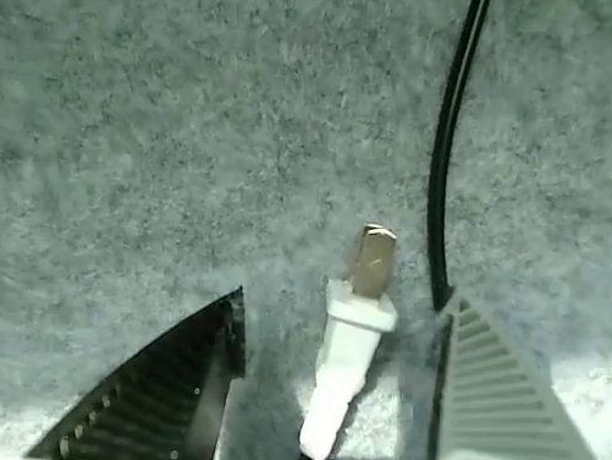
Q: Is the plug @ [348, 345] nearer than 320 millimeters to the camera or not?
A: Yep
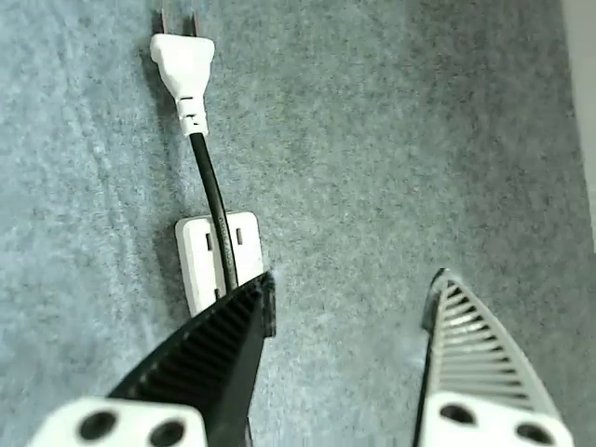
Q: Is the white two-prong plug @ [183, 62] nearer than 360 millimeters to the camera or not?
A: Yep
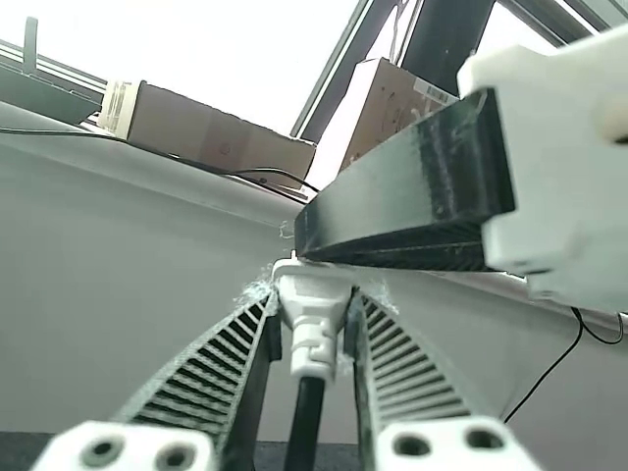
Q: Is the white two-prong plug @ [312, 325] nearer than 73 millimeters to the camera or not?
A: Nope
